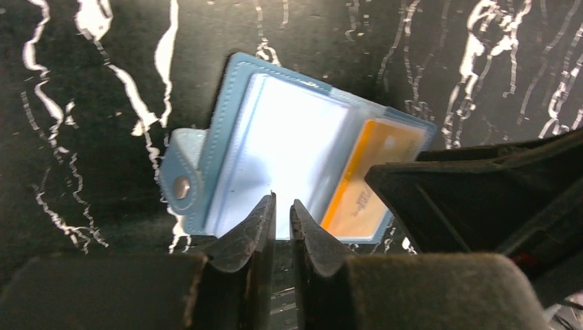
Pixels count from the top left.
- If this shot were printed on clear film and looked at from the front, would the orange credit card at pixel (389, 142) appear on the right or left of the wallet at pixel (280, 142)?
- Right
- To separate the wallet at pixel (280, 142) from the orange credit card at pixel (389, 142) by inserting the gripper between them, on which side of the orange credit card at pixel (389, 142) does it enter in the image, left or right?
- Left
